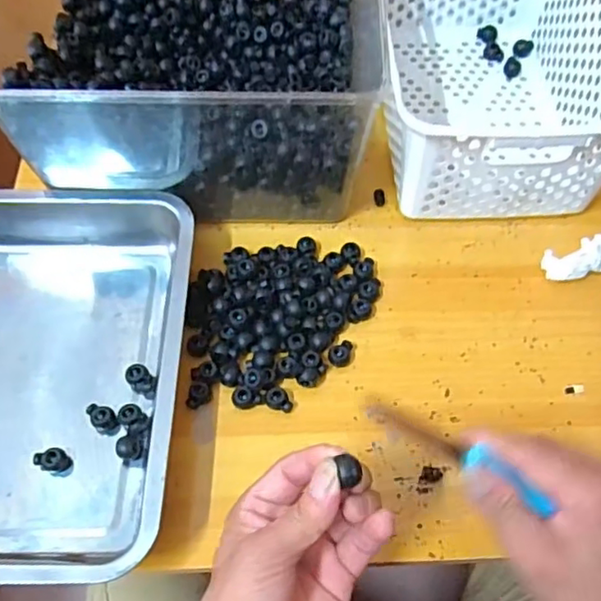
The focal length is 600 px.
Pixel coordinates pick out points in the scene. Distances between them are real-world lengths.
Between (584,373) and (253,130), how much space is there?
0.336m

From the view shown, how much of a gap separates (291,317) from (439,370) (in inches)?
4.94

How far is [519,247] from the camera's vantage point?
1.797 ft

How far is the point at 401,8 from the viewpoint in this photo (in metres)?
0.698

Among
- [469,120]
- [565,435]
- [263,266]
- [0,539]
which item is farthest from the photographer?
[469,120]

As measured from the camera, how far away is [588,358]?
18.84 inches

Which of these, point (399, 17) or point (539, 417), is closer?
point (539, 417)

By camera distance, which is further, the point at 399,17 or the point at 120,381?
the point at 399,17

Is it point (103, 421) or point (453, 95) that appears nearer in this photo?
point (103, 421)

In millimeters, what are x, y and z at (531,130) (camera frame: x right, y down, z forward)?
(232, -164, 631)

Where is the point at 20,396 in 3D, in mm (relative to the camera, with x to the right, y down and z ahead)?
(-216, 77, 466)

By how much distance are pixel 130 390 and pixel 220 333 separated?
8.3 centimetres

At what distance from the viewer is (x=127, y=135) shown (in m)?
0.508

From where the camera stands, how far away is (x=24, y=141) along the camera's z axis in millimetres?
484

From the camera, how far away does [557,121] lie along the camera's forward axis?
2.039ft

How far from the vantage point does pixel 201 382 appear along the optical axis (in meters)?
0.460

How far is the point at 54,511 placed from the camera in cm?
41.3

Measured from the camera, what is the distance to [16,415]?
45.6cm

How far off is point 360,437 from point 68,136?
0.318 m

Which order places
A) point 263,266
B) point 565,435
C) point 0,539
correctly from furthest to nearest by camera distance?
1. point 263,266
2. point 565,435
3. point 0,539

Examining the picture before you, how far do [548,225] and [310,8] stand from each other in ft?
1.023

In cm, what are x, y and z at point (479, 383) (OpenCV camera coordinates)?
(14.2, 6.7, 46.6)

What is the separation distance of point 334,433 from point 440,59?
1.470ft
